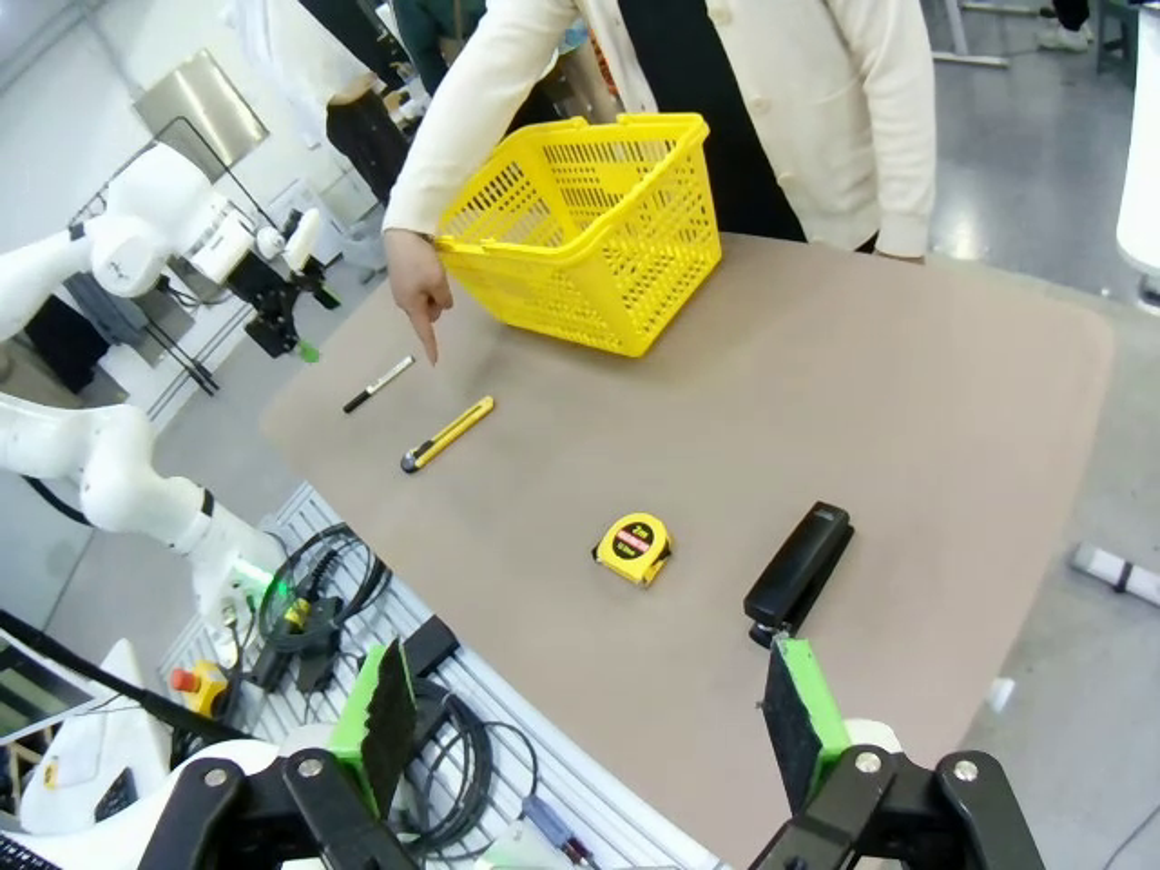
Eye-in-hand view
Wider than 20 cm? I mean the yellow basket. yep
Taking depth into account, what's the distance between the tape measure located at column 635, row 548 and the yellow basket located at column 613, row 236? Tell me briefly. Roughly 30.0 cm in a straight line.
What's the distance to the yellow basket from the camera position? Answer in a sentence. It's about 62.3 cm away.
